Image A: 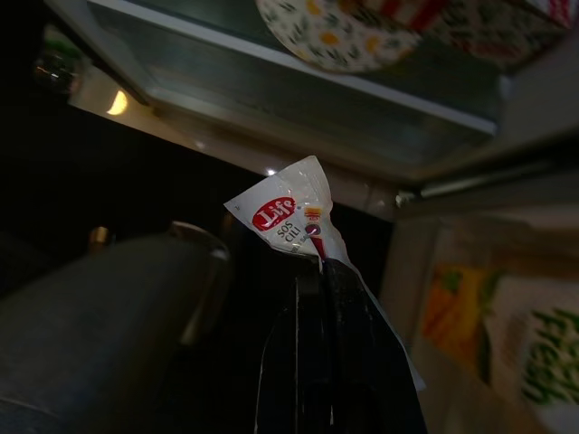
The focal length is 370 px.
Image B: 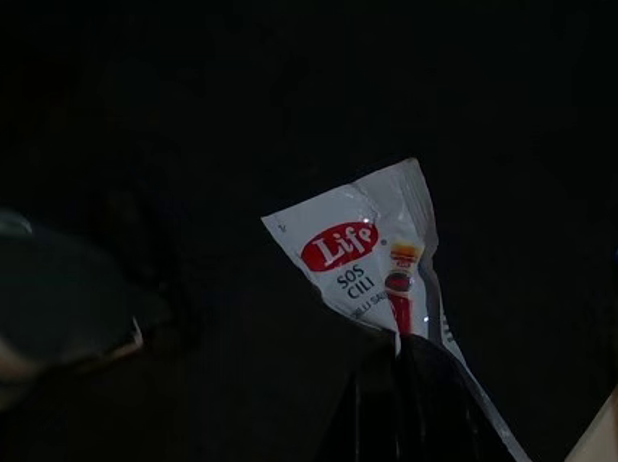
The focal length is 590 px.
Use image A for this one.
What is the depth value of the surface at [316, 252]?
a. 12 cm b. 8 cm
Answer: a
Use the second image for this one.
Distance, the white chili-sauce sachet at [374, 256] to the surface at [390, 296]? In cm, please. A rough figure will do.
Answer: 1 cm
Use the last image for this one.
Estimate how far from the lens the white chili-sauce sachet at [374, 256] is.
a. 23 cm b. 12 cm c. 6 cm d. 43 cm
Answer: b
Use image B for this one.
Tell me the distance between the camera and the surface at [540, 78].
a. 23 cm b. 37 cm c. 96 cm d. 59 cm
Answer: d
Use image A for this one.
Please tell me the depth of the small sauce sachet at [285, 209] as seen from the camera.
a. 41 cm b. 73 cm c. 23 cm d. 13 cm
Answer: d
